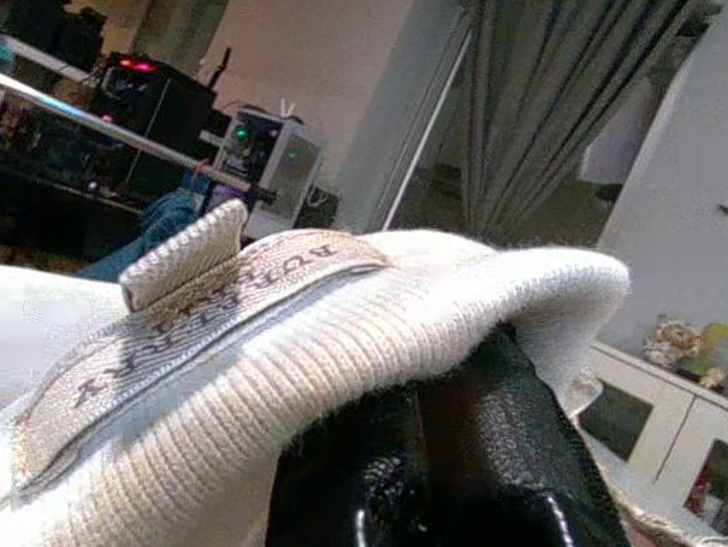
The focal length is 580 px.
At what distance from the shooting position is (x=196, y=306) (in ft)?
0.25

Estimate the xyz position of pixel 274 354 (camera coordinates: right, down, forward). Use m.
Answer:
(-0.010, 0.009, 0.062)

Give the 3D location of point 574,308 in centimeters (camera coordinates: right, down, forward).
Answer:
(3.1, 0.5, 8.3)

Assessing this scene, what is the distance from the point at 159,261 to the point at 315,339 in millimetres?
29

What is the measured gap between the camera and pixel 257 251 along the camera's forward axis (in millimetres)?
83

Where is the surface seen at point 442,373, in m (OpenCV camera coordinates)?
(0.009, 0.011, 0.064)

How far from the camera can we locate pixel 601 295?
0.276 feet

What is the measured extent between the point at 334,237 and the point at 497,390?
0.03 meters

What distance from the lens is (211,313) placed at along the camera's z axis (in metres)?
0.07

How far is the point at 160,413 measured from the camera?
0.07m

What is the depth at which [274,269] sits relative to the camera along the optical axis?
7.7cm

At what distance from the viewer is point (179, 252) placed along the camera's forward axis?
0.08m

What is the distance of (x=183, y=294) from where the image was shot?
0.08m

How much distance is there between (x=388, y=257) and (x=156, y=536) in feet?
0.14

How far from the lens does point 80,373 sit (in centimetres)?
8.0

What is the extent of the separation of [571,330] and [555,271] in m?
0.01

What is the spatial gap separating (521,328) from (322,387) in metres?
0.03
